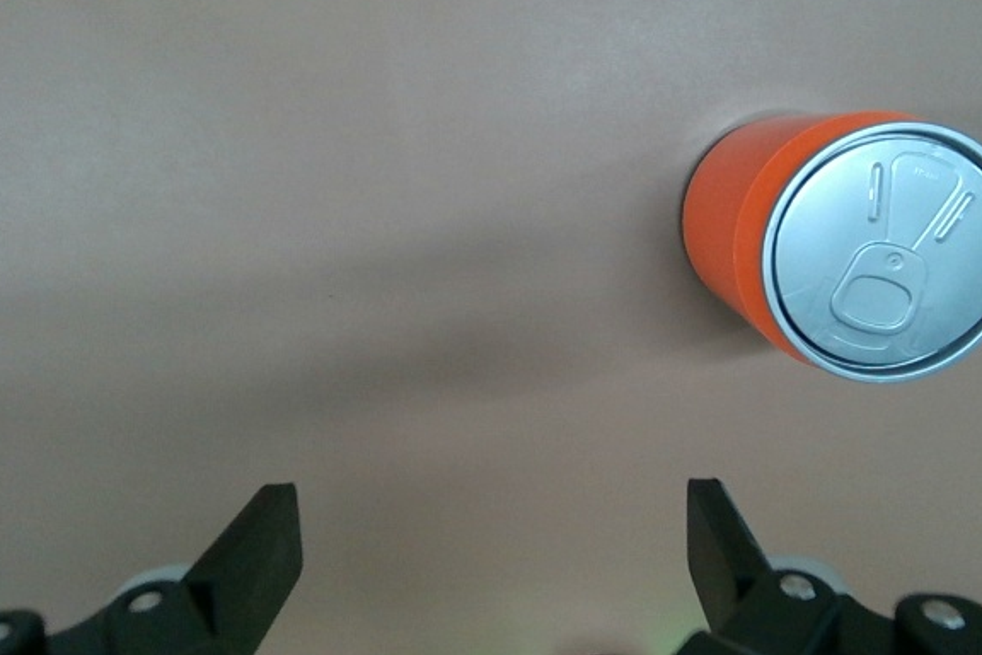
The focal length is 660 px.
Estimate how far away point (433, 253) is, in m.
0.619
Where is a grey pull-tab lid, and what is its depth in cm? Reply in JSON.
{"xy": [895, 237], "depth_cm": 40.7}
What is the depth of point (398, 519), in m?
0.668
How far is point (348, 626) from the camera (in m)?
0.691
